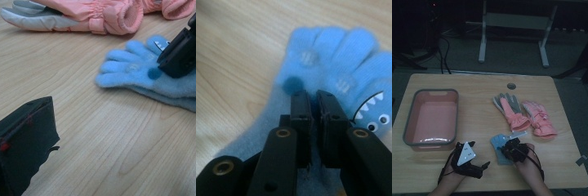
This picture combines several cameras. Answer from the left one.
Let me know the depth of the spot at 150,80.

0.155 meters.

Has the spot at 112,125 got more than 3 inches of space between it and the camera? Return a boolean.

True

